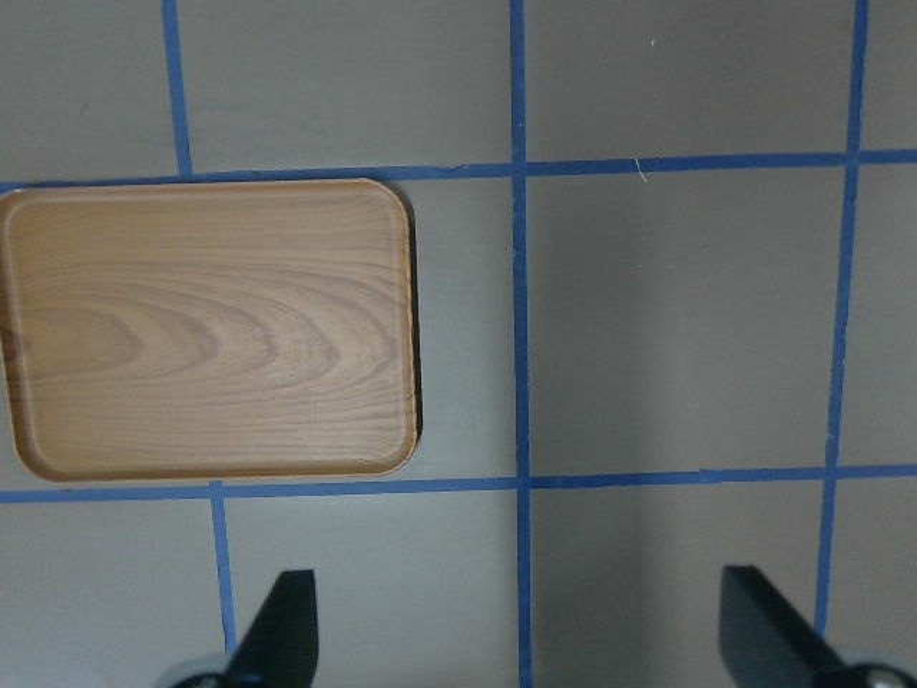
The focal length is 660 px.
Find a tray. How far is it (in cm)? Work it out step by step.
Pixel: (202, 330)
Edges: (204, 184), (212, 476)
Size in the image = sqrt((212 - 204)**2 + (476 - 184)**2) = 292 px
True size ~ 22.4 cm
Depth = focal length * true size / size in the image = 660 * 22.4 / 292 = 50.6 cm
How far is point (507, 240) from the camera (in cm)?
48.9
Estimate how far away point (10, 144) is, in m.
0.48
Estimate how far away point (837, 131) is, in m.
0.47
